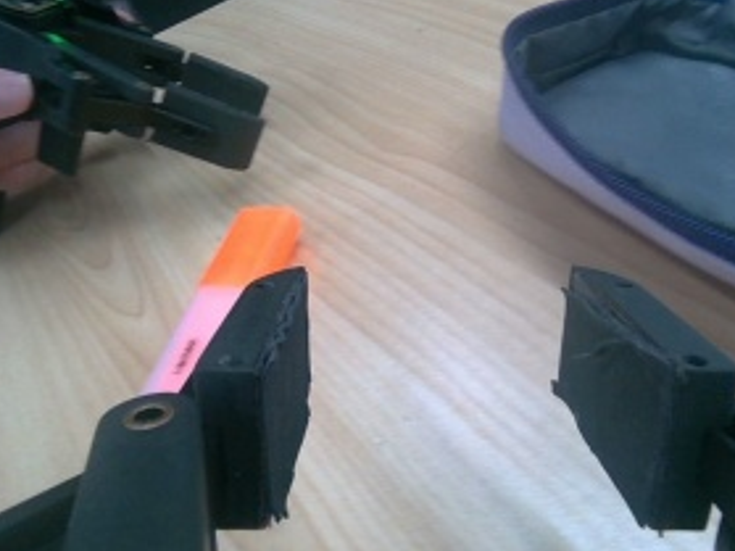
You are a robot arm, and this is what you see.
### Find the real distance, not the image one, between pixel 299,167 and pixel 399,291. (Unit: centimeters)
Just about 9 centimeters.

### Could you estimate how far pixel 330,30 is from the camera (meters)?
Roughly 0.35 meters from the viewpoint.

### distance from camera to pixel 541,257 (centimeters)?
Pixel 541,257 sits about 19 centimeters away.

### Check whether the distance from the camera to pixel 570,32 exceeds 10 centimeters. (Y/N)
Y

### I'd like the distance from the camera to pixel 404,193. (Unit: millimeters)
Looks like 229 millimeters.

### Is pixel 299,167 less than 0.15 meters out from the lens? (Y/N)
N

